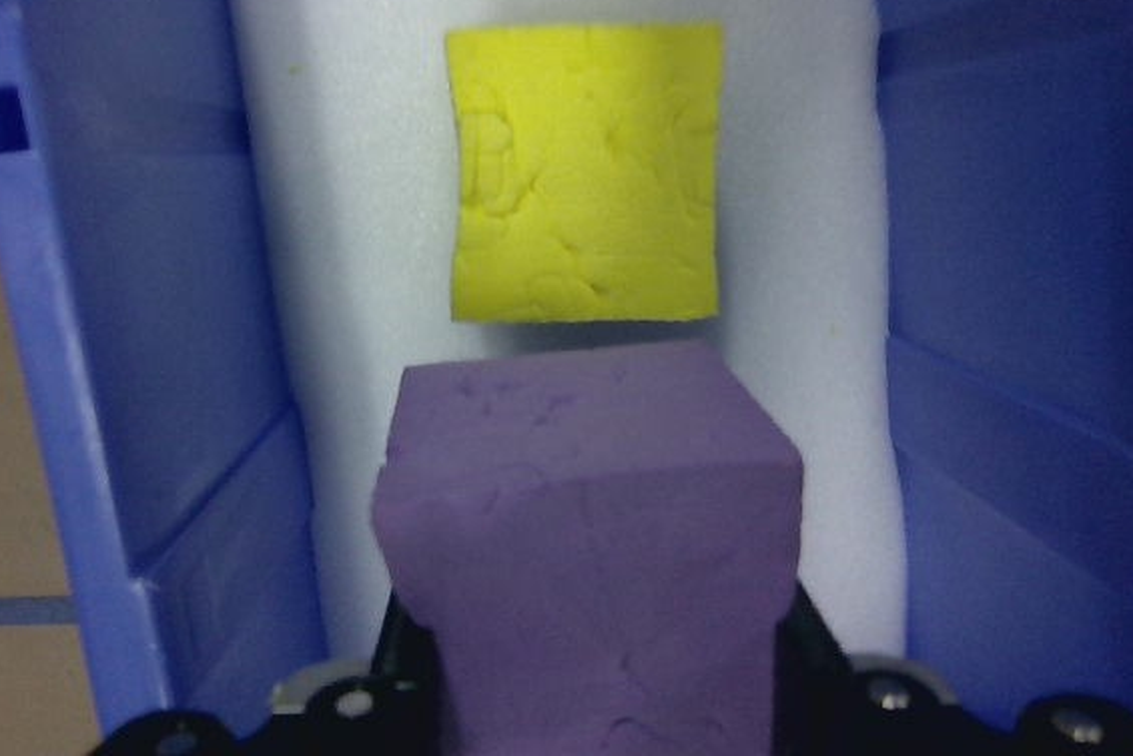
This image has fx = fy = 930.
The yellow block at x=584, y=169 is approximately 55 millimeters in width.
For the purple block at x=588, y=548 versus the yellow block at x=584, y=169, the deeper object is the yellow block.
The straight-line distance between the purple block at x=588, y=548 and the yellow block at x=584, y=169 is 97 millimeters.
